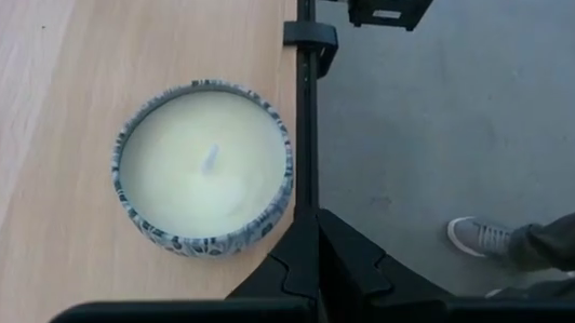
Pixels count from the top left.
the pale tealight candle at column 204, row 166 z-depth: 13 cm
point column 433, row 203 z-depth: 121 cm
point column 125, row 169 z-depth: 13 cm
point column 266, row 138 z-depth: 13 cm
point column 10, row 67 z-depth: 16 cm
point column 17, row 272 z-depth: 13 cm
